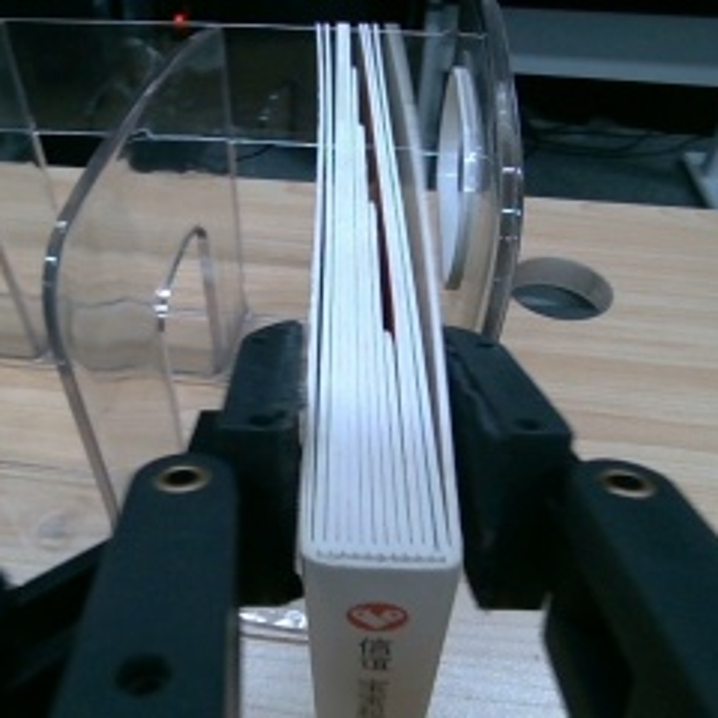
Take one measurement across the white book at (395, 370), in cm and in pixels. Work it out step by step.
Actual span ≈ 1.9 cm
Opposite edges: (309, 370), (444, 370)
Span in pixels = 444 - 309 = 135 px
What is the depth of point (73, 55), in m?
0.22
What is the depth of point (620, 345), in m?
0.28
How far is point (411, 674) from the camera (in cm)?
8.5
